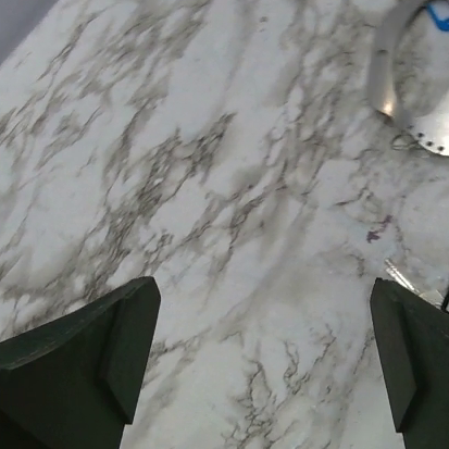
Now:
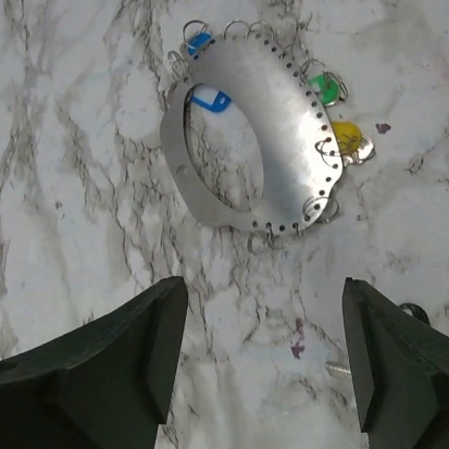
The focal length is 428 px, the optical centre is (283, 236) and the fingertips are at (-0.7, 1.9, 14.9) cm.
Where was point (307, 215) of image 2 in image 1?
out of view
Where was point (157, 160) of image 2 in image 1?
[365, 35]
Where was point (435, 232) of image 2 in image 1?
out of view
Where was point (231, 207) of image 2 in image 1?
[399, 104]
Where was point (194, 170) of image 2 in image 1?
[391, 59]
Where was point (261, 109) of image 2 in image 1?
out of view
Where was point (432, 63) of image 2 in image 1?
out of view
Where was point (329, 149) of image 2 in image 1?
out of view
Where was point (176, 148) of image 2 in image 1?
[389, 35]
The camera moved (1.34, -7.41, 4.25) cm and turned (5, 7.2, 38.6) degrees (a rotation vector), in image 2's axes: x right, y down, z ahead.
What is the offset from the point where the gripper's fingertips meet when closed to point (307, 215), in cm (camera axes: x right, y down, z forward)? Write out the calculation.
Same point in image 1: out of view, so can't triangulate
Estimated depth ≈ 27.8 cm
Right of the camera = (x − centre x) × depth ÷ focal length = (307 − 283) × 27.8 ÷ 428 = 1.6 cm
Down from the camera = (y − centre y) × depth ÷ focal length = (215 − 236) × 27.8 ÷ 428 = -1.4 cm
Offset = (right, down, depth) − fingertips = (1.6, -1.4, 27.8) − (-0.7, 1.9, 14.9) = (2.3, -3.3, 12.9) cm
Between the fingers? no
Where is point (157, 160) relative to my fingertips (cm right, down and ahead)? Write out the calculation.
Same point in image 1: (365, 35)
Lens distortion: small
Corrected for the turn = (365, 35) rotated by (-5, -7.2, -38.6) degrees = (186, 86)
Shift in y = 86 − 160 = -74 px
Pixels from centre = 86 − 236 = -150 px
Depth = (focal length × move down − pixels from centre × move ahead) ÷ shift = (428 × (-7.41) − (-150) × 4.25) ÷ (-74) = (-3171.48 − (-637.5)) ÷ (-74) = -2533.98 ÷ (-74) = 34.2 cm
Right of the camera = (x − centre x) × depth ÷ focal length = (157 − 283) × 34.2 ÷ 428 = -10.1 cm
Down from the camera = (y − centre y) × depth ÷ focal length = (160 − 236) × 34.2 ÷ 428 = -6.1 cm
Offset = (right, down, depth) − fingertips = (-10.1, -6.1, 34.2) − (-0.7, 1.9, 14.9) = (-9.4, -8.0, 19.3) cm
Between the fingers? no
